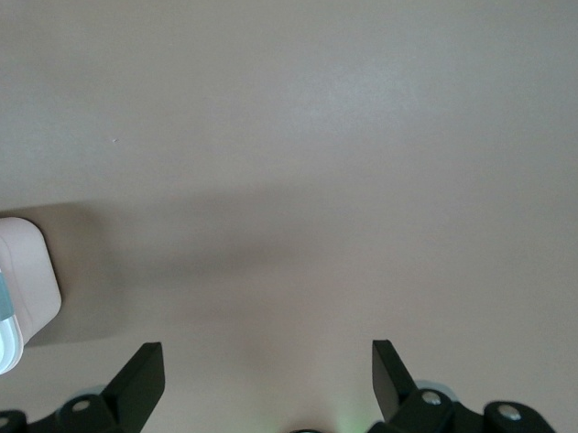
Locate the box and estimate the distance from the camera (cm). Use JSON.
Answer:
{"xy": [24, 282], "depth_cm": 53.0}

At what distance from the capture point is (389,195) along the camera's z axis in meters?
0.578

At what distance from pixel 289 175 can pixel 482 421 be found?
498 mm

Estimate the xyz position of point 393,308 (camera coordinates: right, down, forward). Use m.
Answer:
(0.185, 0.162, 0.623)

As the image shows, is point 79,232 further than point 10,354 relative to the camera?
Yes

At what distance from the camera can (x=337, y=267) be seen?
610mm

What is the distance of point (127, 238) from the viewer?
2.007ft

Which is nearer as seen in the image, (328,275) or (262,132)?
(262,132)

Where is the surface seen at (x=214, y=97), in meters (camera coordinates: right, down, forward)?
(-0.116, -0.186, 0.554)

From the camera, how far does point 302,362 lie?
0.655m

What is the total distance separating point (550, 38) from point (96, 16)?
0.676 meters

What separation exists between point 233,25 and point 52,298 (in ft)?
1.775

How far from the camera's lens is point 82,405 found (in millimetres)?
105

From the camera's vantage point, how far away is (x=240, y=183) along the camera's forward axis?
1.912 feet

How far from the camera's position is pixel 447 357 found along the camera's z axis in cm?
64.1

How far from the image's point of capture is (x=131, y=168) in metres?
0.584

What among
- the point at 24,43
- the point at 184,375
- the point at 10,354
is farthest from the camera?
the point at 184,375

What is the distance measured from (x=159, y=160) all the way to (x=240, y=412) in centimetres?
49.9
